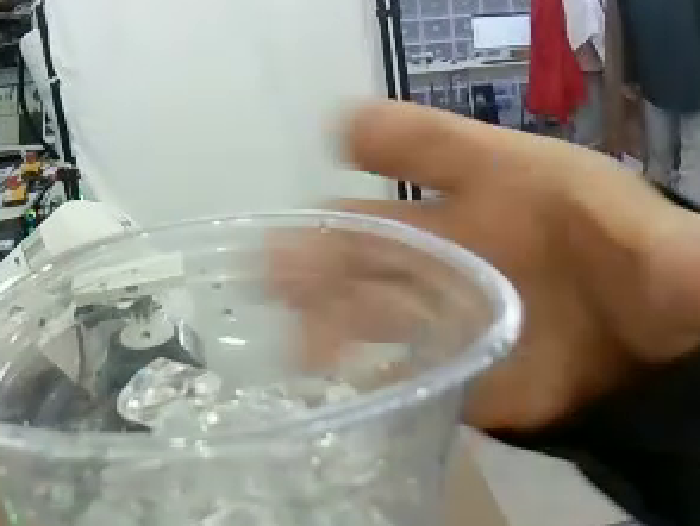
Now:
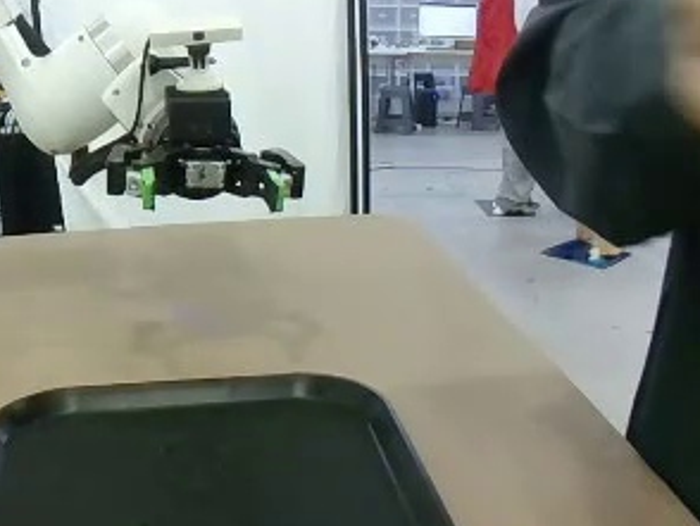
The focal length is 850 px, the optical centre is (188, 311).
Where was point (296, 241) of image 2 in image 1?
hidden
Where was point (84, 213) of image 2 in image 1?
hidden
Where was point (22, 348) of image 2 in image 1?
out of view
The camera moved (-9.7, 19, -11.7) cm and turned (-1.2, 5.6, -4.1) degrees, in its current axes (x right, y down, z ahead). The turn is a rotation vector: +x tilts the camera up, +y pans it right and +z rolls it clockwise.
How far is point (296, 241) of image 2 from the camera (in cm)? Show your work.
In image 1: hidden, so can't triangulate
Depth by eye ~ 91.8 cm
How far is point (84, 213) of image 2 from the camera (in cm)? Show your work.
In image 1: hidden, so can't triangulate
Depth by eye ~ 239.1 cm
